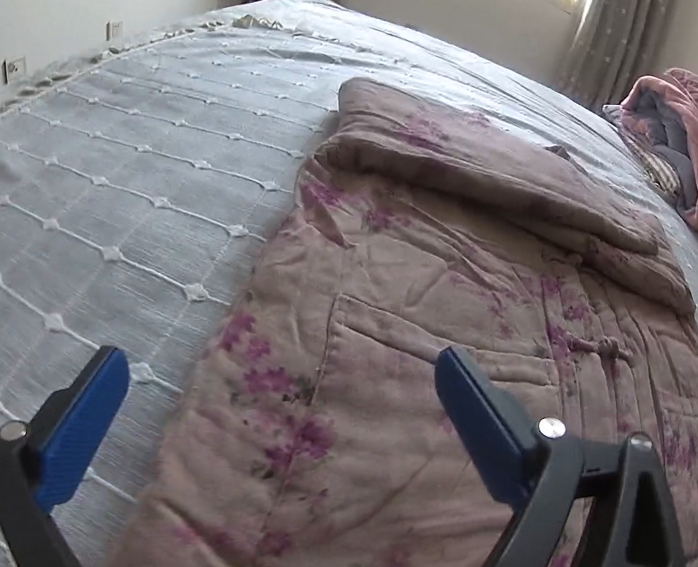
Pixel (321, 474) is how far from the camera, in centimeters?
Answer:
16.1 cm
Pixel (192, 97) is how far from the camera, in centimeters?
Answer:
41.4 cm
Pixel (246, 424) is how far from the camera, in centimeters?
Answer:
16.6 cm
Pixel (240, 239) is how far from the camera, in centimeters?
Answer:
27.5 cm
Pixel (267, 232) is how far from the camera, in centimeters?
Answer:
28.8 cm
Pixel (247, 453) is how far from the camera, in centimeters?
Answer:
15.8 cm
